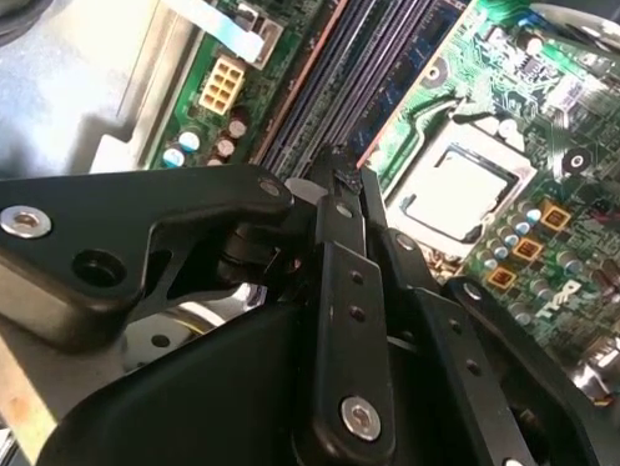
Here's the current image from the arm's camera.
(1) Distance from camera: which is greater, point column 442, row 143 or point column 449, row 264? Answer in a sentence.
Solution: Between point column 442, row 143 and point column 449, row 264, the one lying at greater depth is point column 449, row 264.
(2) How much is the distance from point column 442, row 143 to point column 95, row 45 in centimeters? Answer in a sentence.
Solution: The real-world distance between point column 442, row 143 and point column 95, row 45 is approximately 14.3 cm.
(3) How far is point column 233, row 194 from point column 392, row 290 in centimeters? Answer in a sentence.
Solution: The straight-line distance between point column 233, row 194 and point column 392, row 290 is 4.0 cm.
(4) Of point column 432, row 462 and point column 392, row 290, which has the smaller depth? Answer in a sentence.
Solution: Of point column 432, row 462 and point column 392, row 290, the lower depth value goes to point column 432, row 462.
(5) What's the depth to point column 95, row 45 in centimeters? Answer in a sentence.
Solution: The depth at point column 95, row 45 is 19.3 cm.
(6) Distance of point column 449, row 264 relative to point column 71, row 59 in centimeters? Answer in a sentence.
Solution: In the real scene, point column 71, row 59 and point column 449, row 264 are separated by 18.3 cm, point to point.
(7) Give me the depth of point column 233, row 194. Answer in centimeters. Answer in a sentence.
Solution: The camera is separated from point column 233, row 194 by 10.4 cm.
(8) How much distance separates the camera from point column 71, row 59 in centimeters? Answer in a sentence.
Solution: Point column 71, row 59 appears at a camera distance of 19.6 cm.
